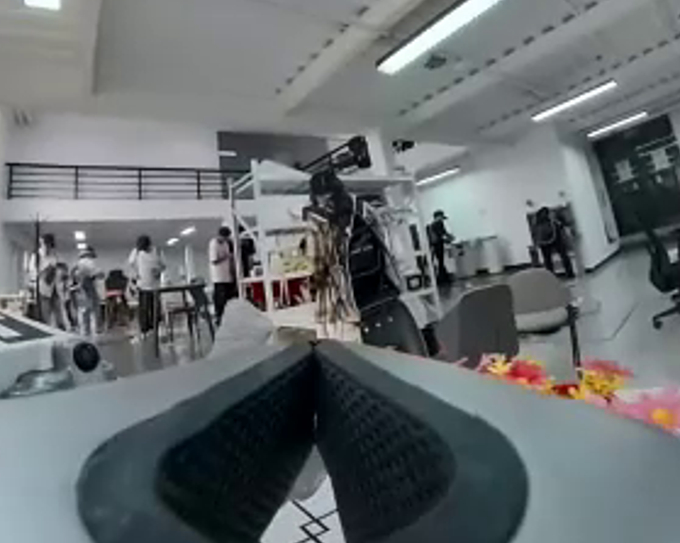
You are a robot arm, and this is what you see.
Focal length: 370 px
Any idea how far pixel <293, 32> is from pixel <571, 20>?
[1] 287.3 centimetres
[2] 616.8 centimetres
1
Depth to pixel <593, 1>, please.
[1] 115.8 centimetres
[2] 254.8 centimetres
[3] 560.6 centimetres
2
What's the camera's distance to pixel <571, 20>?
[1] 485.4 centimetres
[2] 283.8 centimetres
2
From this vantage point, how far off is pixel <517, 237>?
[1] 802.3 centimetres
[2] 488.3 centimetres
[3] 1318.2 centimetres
2
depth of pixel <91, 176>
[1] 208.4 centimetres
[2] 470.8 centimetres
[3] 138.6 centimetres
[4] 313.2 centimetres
2
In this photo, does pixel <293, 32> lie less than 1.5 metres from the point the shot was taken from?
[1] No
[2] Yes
1
